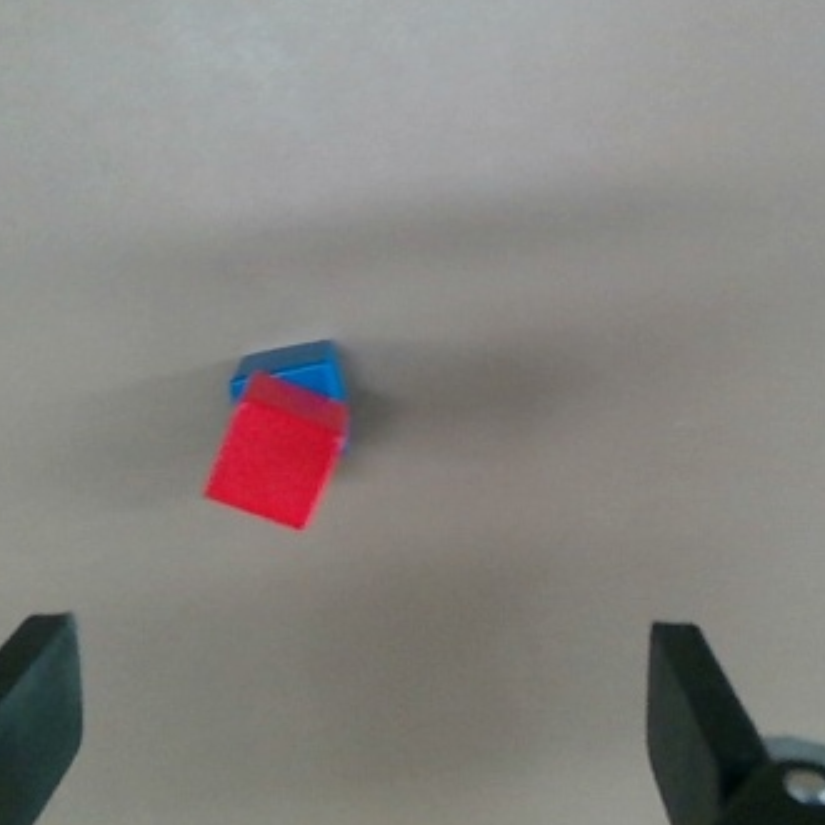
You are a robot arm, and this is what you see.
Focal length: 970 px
Query: After going 5.6 inches forward, am I still short of the red block near (288, 428)?
Result: Yes.
Query: how far is the red block near (288, 428) off the gripper centerline, left or right?
Result: 2.0 inches left.
